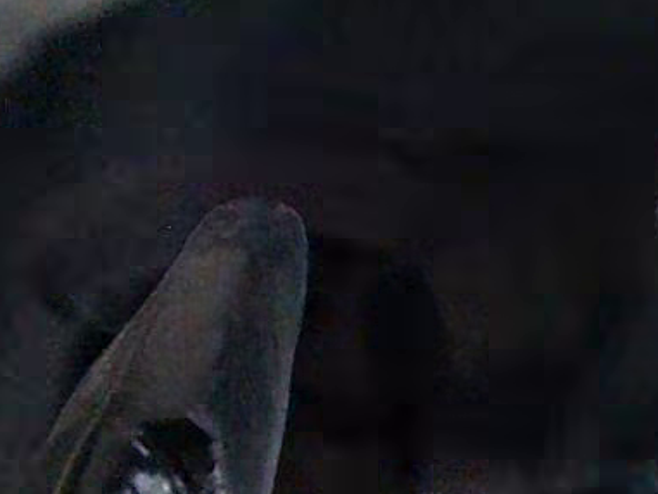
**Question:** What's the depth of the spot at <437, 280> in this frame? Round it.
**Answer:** Approximately 12 cm.

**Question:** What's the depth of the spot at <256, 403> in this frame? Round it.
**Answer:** Approximately 7 cm.

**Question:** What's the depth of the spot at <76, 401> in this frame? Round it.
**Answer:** Approximately 6 cm.

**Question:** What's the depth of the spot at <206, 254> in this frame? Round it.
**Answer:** Approximately 8 cm.

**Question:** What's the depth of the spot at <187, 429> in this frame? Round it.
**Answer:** Approximately 6 cm.

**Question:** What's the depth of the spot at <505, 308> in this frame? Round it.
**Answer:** Approximately 12 cm.

